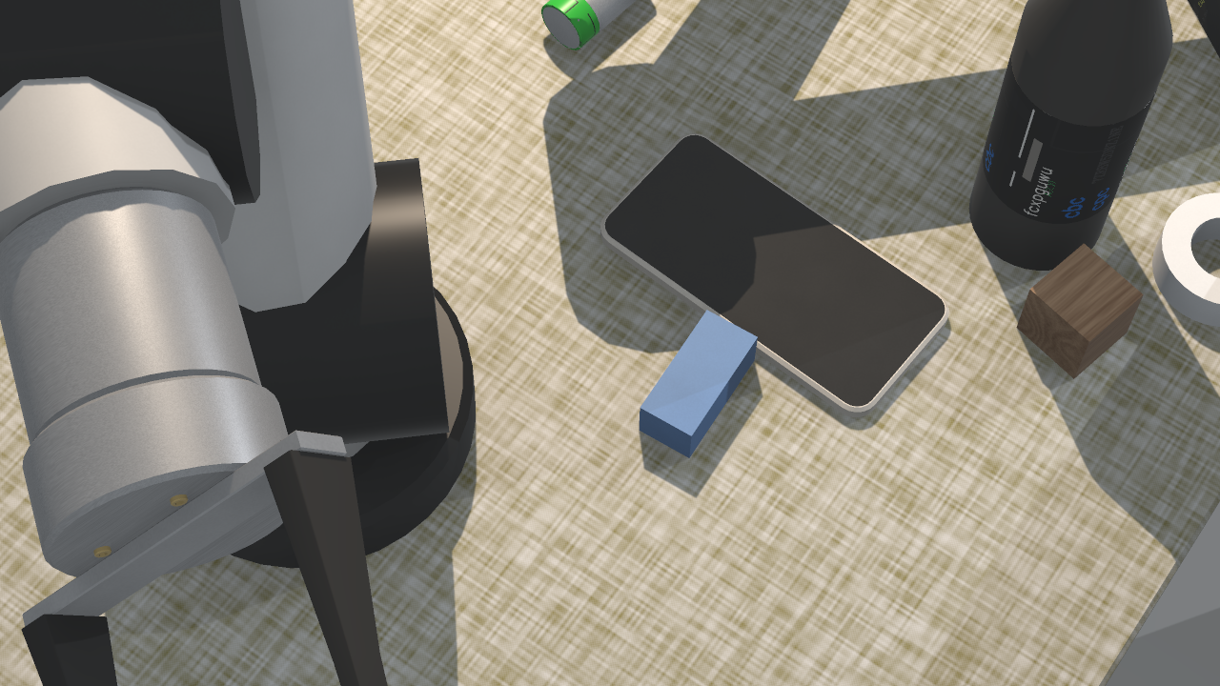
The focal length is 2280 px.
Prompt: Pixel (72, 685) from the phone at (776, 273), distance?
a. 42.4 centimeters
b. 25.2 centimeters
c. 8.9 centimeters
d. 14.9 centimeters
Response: a

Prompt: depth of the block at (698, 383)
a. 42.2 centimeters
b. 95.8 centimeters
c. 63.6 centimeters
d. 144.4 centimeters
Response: b

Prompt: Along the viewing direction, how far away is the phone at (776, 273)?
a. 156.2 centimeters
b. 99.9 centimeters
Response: b

